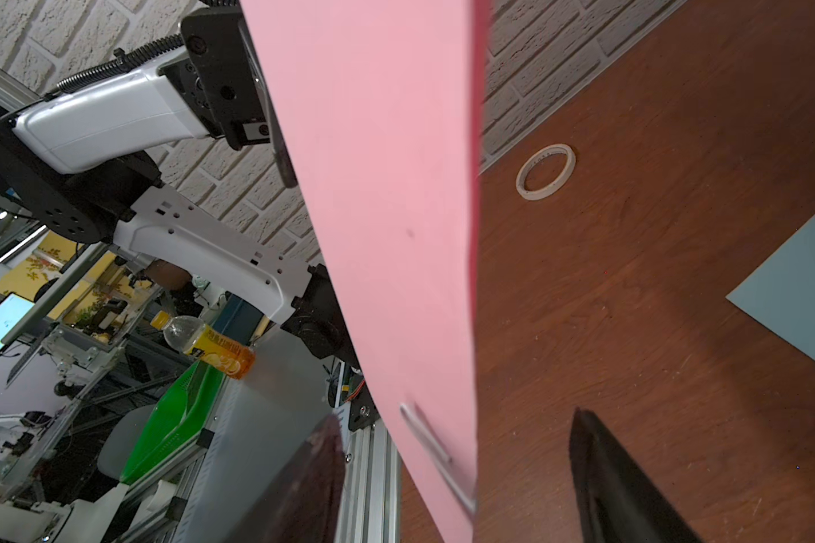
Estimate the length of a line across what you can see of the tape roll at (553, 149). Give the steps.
Physical size ≈ 9.2 cm
Opposite edges: (519, 194), (572, 150)
Size in the image = √((572 − 519)² + (194 − 150)²) = 69 px
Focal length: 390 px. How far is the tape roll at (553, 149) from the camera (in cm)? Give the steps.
Depth = focal length × physical size / size in the image = 390 × 9.2 / 69 = 52.0 cm
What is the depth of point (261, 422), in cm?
65.5
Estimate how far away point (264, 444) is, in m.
0.608
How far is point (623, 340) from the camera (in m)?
0.329
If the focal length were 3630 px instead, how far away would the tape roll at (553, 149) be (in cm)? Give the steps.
Depth = focal length × physical size / size in the image = 3630 × 9.2 / 69 = 484.0 cm
